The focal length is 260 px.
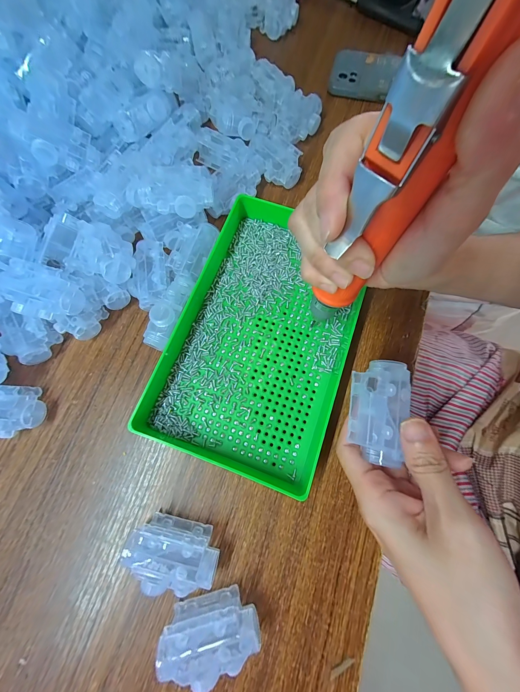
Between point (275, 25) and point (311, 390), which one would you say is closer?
point (311, 390)

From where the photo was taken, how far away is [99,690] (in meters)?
0.19

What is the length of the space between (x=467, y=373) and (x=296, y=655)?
13.52 inches

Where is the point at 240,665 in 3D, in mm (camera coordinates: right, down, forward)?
(-13, 216, 177)

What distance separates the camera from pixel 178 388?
24.0 cm

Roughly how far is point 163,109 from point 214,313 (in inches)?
9.76

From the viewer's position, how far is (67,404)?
0.25 metres

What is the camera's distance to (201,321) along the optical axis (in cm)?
25.7

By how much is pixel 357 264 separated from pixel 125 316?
0.771ft

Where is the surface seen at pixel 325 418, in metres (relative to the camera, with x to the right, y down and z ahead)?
(0.059, 0.065, 0.236)

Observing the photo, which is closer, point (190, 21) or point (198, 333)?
point (198, 333)

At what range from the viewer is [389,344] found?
263 mm

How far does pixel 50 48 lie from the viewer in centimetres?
26.6

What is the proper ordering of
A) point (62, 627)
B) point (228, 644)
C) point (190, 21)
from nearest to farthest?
point (228, 644)
point (62, 627)
point (190, 21)

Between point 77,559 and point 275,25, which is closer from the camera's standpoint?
point 77,559

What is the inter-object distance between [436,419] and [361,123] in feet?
1.13

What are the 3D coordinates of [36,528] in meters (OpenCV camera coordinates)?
(-0.188, 0.154, 0.221)

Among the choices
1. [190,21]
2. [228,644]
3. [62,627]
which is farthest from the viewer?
[190,21]

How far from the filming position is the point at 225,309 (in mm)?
261

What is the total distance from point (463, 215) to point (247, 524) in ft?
0.83

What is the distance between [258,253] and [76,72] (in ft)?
0.91

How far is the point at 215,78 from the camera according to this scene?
33.6 cm

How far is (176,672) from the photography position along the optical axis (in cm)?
17.5
